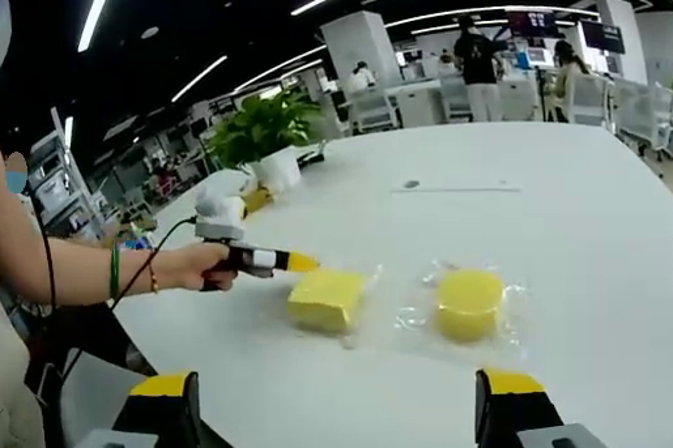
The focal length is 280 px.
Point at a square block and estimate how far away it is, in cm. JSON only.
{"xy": [326, 299], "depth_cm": 33.2}
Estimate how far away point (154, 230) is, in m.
1.164
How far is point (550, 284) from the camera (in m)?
0.268
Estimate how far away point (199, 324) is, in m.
0.439
